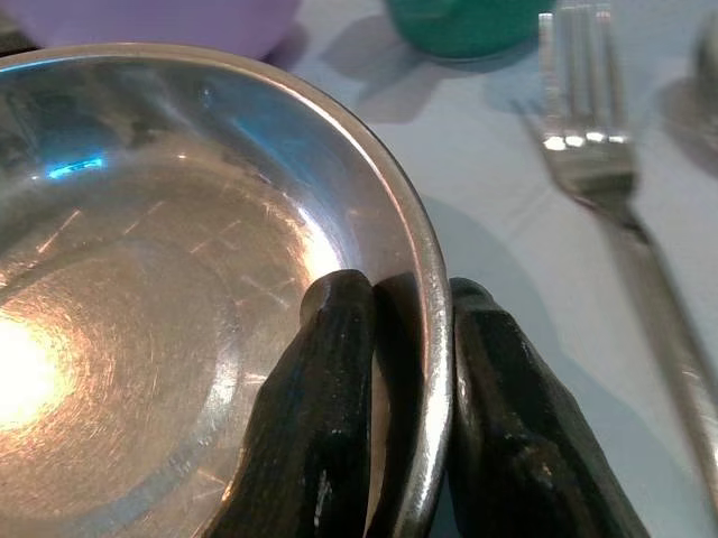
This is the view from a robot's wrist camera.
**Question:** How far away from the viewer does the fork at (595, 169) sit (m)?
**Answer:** 0.123

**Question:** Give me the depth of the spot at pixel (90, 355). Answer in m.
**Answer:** 0.116

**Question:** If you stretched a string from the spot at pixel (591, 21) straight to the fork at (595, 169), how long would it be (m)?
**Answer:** 0.059

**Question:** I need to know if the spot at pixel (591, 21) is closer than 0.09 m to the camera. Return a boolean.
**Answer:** False

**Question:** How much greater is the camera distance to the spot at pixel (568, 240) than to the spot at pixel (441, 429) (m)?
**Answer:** 0.049

